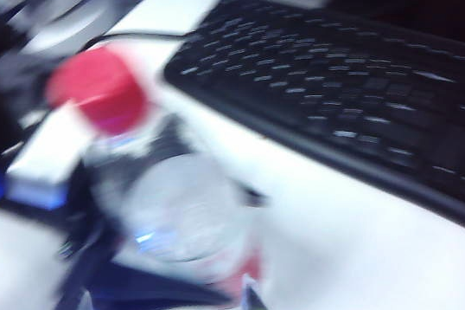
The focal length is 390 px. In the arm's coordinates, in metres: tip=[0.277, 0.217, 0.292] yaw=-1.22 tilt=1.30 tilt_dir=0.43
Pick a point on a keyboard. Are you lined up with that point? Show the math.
Keyboard: at (334, 96)
Going straight down, the gripper lands: below the picture
Error right in the picture ≈ 0.082 m
Error up in the picture ≈ 0.232 m
Picture right, in the arm's axes = (cos(yaw), sin(yaw)) = (cos(-1.22), sin(-1.22)) = (0.344, -0.939)
Picture up, in the arm's axes = (-sin(yaw), cos(yaw)) = (0.939, 0.344)
Move = error right · picture right + error up · picture up = 0.082 · (0.344, -0.939) + 0.232 · (0.939, 0.344) = (0.246, 0.003) m
Goal = tip + move = (0.277, 0.217) + (0.246, 0.003) = (0.523, 0.220) m
Length of the move = √(0.246² + 0.003²) = 0.246 m
Lined up (within 0.02 m)? 0.246 ≥ 0.02, so no
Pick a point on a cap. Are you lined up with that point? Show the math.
Cap: at (98, 91)
Going straight down, the gripper lands: below the picture
Error right in the picture ≈ -0.023 m
Error up in the picture ≈ 0.062 m
Picture right, in the arm's axes = (cos(yaw), sin(yaw)) = (cos(-1.22), sin(-1.22)) = (0.344, -0.939)
Picture up, in the arm's axes = (-sin(yaw), cos(yaw)) = (0.939, 0.344)
Move = error right · picture right + error up · picture up = -0.023 · (0.344, -0.939) + 0.062 · (0.939, 0.344) = (0.050, 0.043) m
Goal = tip + move = (0.277, 0.217) + (0.050, 0.043) = (0.327, 0.260) m
Length of the move = √(0.050² + 0.043²) = 0.066 m
Lined up (within 0.02 m)? 0.066 ≥ 0.02, so no
